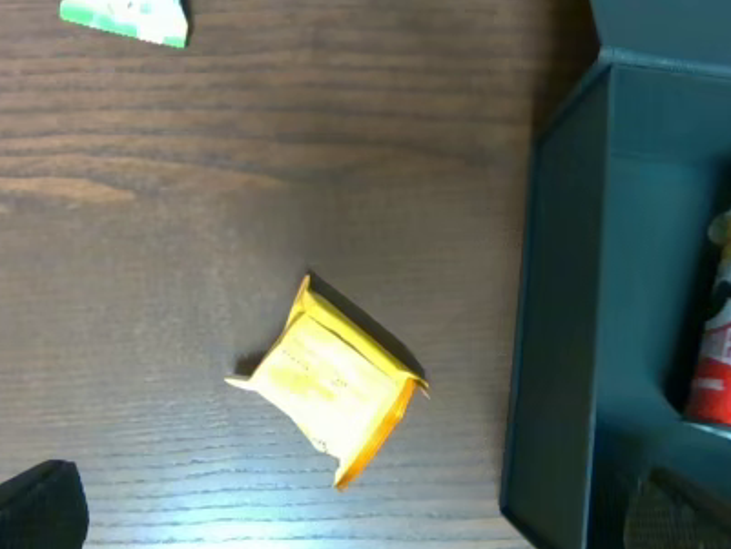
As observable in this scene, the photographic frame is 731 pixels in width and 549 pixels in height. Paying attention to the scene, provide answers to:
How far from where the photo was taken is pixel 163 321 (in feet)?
0.909

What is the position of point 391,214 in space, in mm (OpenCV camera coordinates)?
(12, -29, 289)

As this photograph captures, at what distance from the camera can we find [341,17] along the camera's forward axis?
302mm

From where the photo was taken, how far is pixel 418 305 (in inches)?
11.17

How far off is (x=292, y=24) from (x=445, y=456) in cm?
22.5

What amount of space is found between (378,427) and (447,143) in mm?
142

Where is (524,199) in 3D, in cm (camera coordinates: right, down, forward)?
(7.8, -3.7, 29.3)

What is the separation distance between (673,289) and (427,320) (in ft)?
0.397

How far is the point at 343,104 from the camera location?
29.6 cm

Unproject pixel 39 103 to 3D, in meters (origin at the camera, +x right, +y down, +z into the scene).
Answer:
(-0.161, -0.085, 0.289)

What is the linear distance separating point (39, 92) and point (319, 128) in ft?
0.461

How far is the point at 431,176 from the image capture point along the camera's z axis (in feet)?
0.960

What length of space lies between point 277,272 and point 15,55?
6.76 inches

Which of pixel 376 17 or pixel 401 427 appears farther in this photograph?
pixel 376 17

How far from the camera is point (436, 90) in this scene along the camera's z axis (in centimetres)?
29.9

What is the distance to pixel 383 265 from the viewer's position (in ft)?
0.937

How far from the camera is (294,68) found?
297 millimetres

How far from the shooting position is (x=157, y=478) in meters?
0.267

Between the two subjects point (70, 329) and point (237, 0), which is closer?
point (70, 329)

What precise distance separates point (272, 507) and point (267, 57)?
8.57 inches

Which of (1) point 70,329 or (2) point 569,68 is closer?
(1) point 70,329
